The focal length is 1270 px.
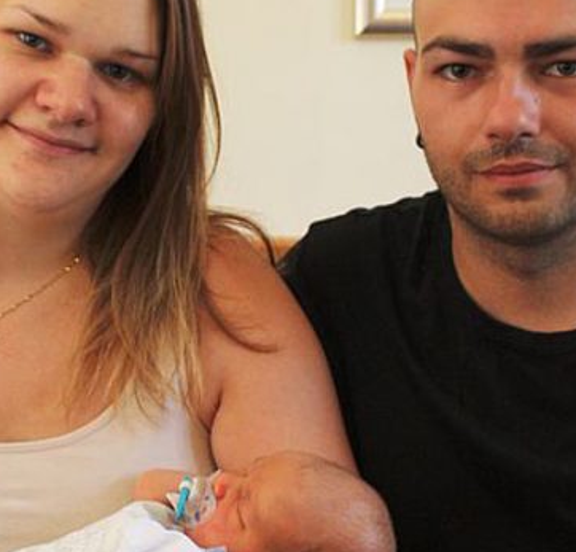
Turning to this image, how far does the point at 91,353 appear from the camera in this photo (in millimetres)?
1328

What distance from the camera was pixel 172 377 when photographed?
4.30ft

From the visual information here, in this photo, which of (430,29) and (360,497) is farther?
(430,29)

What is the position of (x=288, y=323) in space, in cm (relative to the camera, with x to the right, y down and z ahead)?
(0, 5, 138)

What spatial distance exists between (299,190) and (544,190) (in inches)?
44.1

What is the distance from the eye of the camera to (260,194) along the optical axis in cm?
241

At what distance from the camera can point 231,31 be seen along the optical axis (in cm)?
237

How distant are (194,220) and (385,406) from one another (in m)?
0.30

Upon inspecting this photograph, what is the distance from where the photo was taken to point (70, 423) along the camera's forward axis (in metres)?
1.29

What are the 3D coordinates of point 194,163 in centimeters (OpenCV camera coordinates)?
(-10, -12, 142)

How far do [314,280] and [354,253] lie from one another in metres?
0.06

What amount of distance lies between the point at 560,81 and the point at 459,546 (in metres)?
0.50

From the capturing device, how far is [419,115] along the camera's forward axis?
4.62 feet

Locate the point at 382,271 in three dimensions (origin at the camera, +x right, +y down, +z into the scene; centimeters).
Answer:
(11, -1, 146)

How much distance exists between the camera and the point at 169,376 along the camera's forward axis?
1.31 meters

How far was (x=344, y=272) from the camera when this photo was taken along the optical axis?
148 centimetres

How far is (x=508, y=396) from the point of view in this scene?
137 cm

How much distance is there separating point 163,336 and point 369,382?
24cm

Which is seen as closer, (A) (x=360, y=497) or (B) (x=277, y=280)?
(A) (x=360, y=497)

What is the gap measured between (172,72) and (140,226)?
6.8 inches
